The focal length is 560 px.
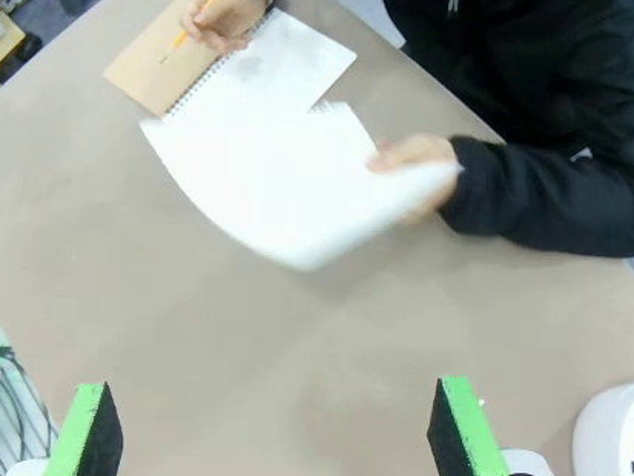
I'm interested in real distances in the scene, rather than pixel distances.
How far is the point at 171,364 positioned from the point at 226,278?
0.11m

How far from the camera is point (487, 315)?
0.54 meters

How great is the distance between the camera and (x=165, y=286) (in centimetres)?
60.1

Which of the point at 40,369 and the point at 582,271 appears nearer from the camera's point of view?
the point at 582,271

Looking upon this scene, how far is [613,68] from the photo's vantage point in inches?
18.84

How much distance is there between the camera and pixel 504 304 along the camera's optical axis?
0.54 meters

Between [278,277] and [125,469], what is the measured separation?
27.0 centimetres

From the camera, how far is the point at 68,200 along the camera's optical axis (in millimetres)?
654

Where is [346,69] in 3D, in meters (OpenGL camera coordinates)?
(0.035, 0.202, -0.652)

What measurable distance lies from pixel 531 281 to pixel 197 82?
0.46 metres

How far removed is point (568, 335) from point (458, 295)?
123mm

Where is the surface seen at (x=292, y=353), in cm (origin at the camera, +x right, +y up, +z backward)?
(-2.5, -11.8, -55.9)

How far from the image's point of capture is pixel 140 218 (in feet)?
2.07

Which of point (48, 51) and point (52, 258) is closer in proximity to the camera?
point (52, 258)

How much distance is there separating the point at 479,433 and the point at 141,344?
1.744ft

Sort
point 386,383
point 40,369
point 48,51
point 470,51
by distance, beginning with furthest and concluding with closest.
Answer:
point 48,51 > point 470,51 > point 40,369 > point 386,383

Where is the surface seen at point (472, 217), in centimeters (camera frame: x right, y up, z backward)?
(14.3, 2.0, -50.2)

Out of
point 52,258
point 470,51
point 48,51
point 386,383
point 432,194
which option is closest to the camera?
point 432,194

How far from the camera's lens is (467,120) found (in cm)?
61.1

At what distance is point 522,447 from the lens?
0.50 meters

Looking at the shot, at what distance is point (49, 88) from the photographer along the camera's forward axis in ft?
2.35

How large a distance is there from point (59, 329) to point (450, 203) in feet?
1.51

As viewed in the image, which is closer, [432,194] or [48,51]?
[432,194]
